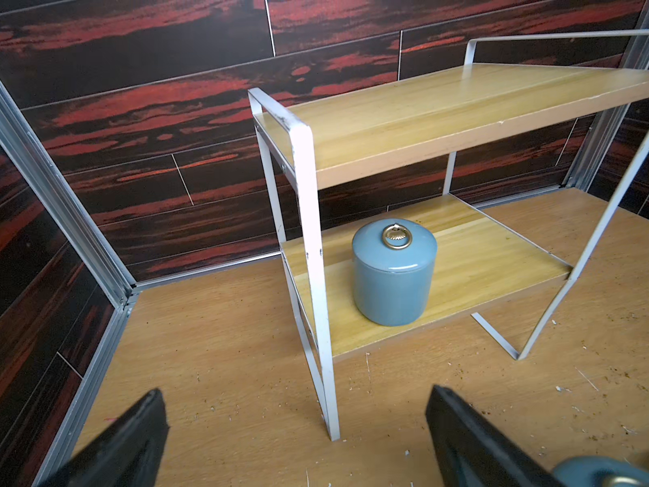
nearest to the jaws — the shelf leg near (574, 274) or the blue canister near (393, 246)?
The blue canister
